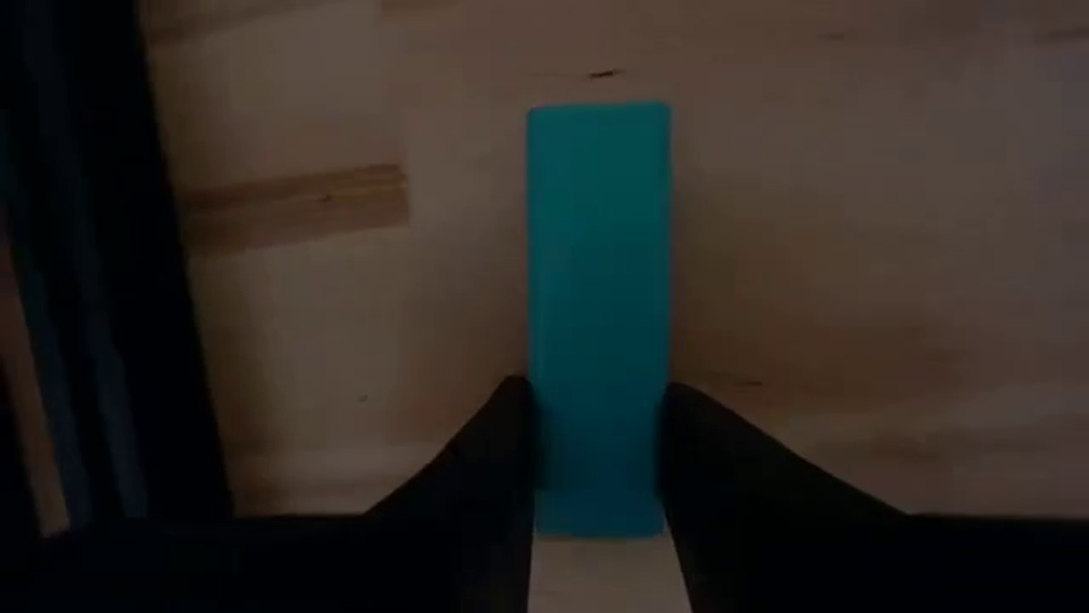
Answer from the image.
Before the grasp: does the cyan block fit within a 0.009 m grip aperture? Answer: no
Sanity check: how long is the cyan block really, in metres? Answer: approx. 0.069 m
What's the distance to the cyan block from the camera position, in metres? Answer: approx. 0.086 m
